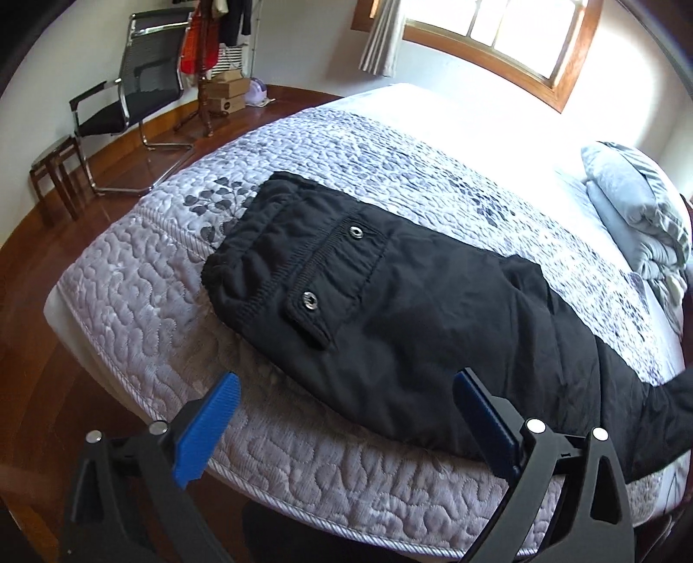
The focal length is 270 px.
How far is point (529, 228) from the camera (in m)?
0.47
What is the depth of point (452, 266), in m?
0.24
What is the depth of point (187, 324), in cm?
20.9
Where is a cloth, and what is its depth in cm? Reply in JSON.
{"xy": [371, 315], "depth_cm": 19.6}
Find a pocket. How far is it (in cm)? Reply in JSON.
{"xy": [323, 296], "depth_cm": 17.7}
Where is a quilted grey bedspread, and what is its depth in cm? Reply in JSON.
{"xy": [133, 292], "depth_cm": 21.0}
